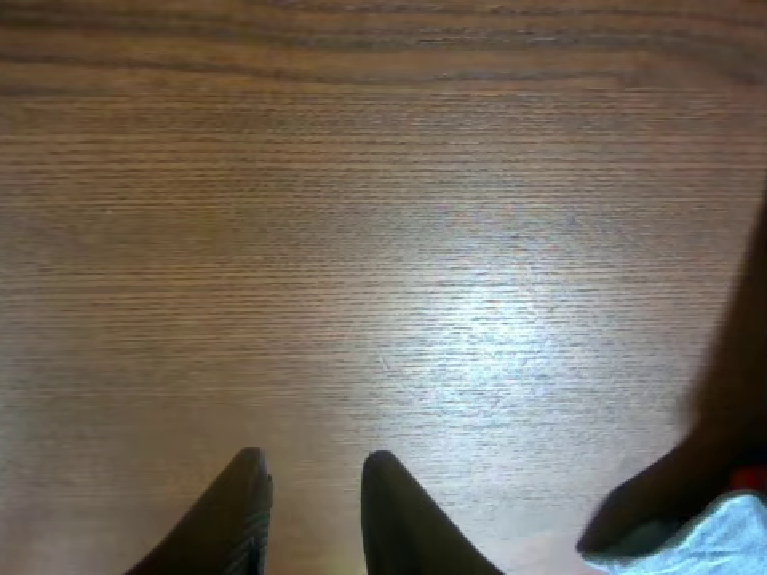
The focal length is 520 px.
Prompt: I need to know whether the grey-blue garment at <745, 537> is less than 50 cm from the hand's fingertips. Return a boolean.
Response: True

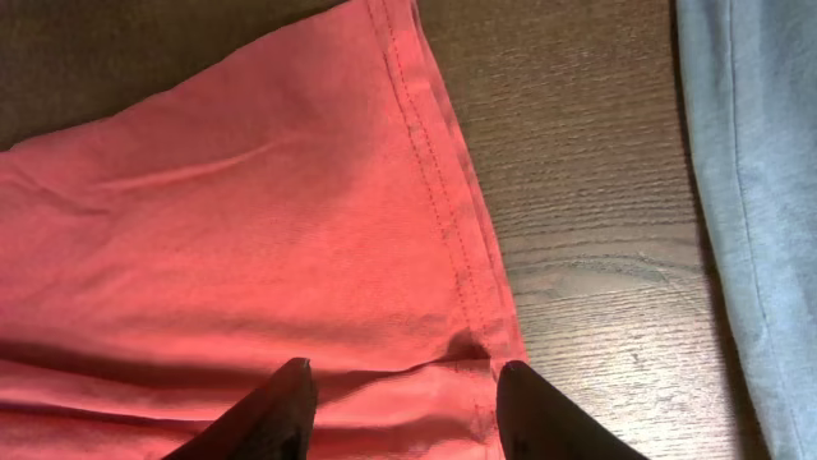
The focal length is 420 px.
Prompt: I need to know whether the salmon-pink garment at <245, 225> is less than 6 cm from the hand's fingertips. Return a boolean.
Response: False

